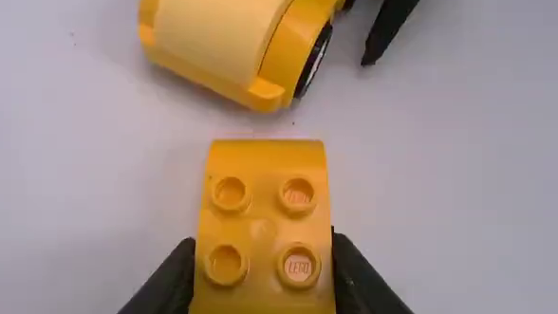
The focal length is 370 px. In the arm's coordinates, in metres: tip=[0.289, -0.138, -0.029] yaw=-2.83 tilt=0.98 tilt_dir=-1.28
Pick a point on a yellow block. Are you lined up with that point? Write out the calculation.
Yellow block: at (264, 291)
Going straight down, the gripper lands at: (264, 256)
Gap right in the image ≈ 0.000 m
Gap up in the image ≈ -0.009 m
Image right, in the arm's axes = (cos(yaw), sin(yaw)) = (cos(-2.83), sin(-2.83)) = (-0.952, -0.307)
Image up, in the arm's axes = (-sin(yaw), cos(yaw)) = (0.307, -0.952)
Move = gap right × image right + gap up × image up = 0.000 × (-0.952, -0.307) + (-0.009) × (0.307, -0.952) = (-0.003, 0.009) m
Target = tip + move = (0.289, -0.138) + (-0.003, 0.009) = (0.286, -0.129) m
Distance to move = √((-0.003)² + 0.009²) = 0.009 m
Lined up (within 0.02 m)? 0.009 < 0.02, so yes
